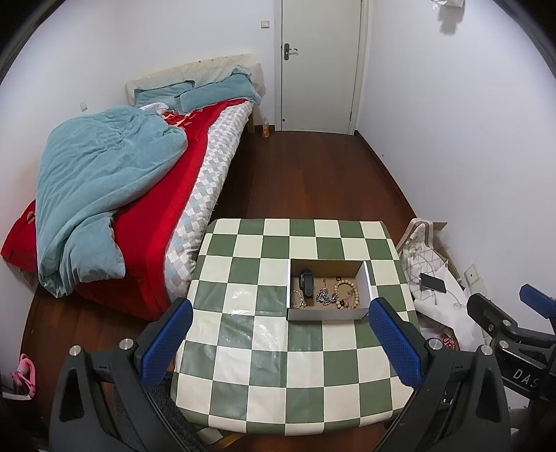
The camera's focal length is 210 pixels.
Please tell me whether pixel (311, 193) or pixel (205, 160) is farther from the camera.
pixel (311, 193)
Now find how far pixel (147, 162) is from the shallow cardboard box at (325, 314). Report lengths in millimeters. Leave out the unit.
816
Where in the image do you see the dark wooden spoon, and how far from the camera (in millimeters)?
Not in view
How far is the bed at (138, 195) from me, looking through this camera, in millimeters? Leave out the unit.
637
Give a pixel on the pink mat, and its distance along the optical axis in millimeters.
No pink mat visible
Locate a green-and-white checkered table and estimate the distance from the camera (millimeters).
(264, 375), 368 mm
